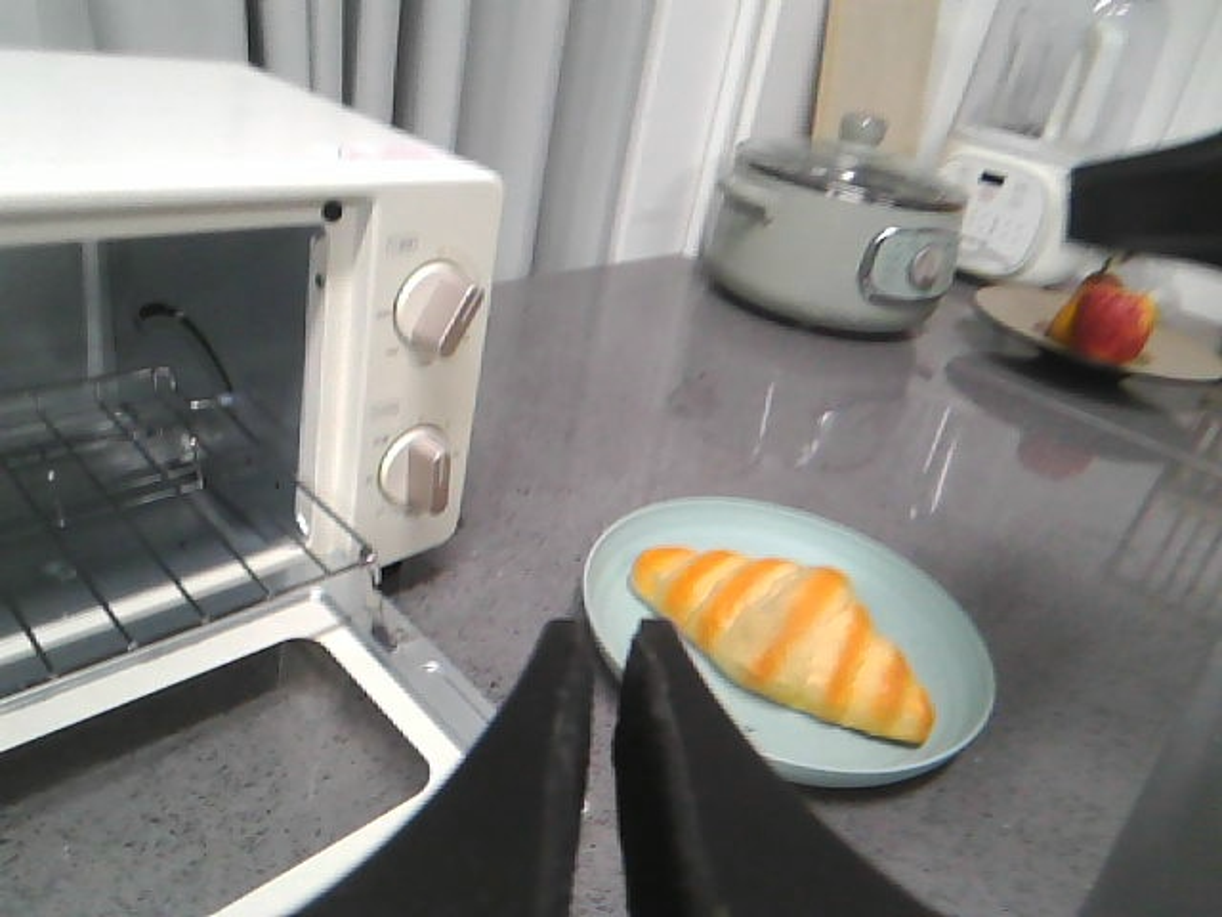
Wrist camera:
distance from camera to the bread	42.8 cm
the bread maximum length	14.5 cm
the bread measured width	6.7 cm
